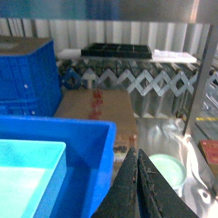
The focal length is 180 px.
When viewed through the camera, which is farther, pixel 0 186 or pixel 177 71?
pixel 177 71

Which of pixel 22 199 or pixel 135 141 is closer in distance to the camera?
pixel 22 199

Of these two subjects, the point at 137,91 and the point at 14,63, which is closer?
the point at 14,63

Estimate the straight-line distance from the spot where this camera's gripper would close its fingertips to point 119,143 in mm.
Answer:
676

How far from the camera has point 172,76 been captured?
3.586 feet

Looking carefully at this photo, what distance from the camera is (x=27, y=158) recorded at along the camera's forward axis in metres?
0.533

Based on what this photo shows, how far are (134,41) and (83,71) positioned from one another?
685 mm

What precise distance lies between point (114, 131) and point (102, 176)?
0.145 meters

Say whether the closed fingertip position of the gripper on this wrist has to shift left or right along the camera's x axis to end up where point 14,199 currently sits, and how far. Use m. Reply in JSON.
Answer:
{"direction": "left", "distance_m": 0.253}

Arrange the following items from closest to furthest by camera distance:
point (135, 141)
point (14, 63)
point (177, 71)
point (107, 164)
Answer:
point (107, 164) < point (14, 63) < point (135, 141) < point (177, 71)

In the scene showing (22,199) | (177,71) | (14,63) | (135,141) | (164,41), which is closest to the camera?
(22,199)

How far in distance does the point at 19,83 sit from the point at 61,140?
0.902ft

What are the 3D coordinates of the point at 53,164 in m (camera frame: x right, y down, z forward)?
(-0.159, 0.161, 0.533)

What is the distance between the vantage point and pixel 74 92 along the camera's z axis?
1071mm

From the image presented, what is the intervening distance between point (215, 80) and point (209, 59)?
0.391 metres

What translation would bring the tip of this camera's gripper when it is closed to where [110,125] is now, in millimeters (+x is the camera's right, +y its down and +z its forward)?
(-11, 19, 371)

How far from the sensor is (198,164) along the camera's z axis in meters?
0.813

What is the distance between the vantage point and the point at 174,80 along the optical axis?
1.082 metres

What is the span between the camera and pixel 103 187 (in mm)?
306

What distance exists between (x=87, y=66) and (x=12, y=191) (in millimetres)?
816

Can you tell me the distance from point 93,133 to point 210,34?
2.165ft

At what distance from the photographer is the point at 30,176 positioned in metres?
0.528

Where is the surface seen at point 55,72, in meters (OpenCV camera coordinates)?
(-0.272, -0.184, 0.951)

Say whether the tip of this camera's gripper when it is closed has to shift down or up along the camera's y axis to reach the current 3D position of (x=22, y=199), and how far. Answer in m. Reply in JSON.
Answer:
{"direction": "down", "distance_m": 0.205}

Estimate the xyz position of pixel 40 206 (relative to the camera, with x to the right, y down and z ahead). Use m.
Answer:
(-0.133, 0.189, 0.354)

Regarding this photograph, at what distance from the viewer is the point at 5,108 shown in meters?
0.665

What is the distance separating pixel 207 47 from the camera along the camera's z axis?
2.549 ft
